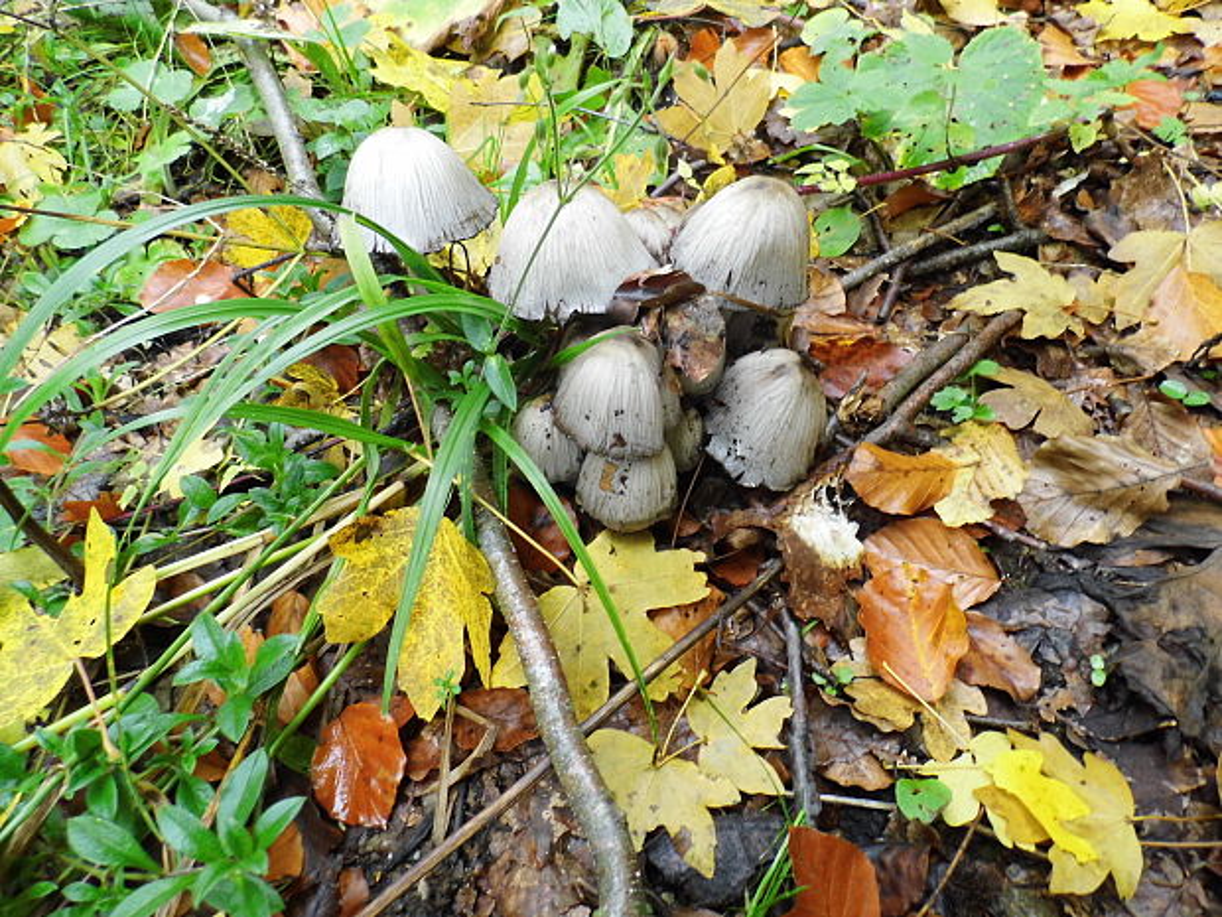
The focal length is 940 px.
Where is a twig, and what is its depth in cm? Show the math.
Location: (799, 720)
Edge pixels: (787, 610), (809, 823)
Size in pixels = √((809 − 787)² + (823 − 610)²) = 214 px
Physical size ≈ 6.8 cm
Distance = focal length × physical size ÷ size in pixels = 940 × 6.8 ÷ 214 = 29.9 cm
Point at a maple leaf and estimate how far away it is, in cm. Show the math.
Location: (594, 624)
Edge pixels: (497, 687), (692, 551)
Size in pixels = √((692 − 497)² + (687 − 551)²) = 238 px
Physical size ≈ 8.2 cm
Distance = focal length × physical size ÷ size in pixels = 940 × 8.2 ÷ 238 = 32.4 cm
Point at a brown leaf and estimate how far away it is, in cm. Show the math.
Location: (1094, 490)
Edge pixels: (1019, 501), (1177, 476)
Size in pixels = √((1177 − 1019)² + (501 − 476)²) = 160 px
Physical size ≈ 5.7 cm
Distance = focal length × physical size ÷ size in pixels = 940 × 5.7 ÷ 160 = 33.5 cm
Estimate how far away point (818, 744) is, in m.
0.30
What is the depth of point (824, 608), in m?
0.33
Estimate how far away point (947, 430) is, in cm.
36.4
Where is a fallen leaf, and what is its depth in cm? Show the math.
Location: (430, 610)
Edge pixels: (353, 525), (485, 683)
Size in pixels = √((485 − 353)² + (683 − 525)²) = 206 px
Physical size ≈ 6.7 cm
Distance = focal length × physical size ÷ size in pixels = 940 × 6.7 ÷ 206 = 30.6 cm
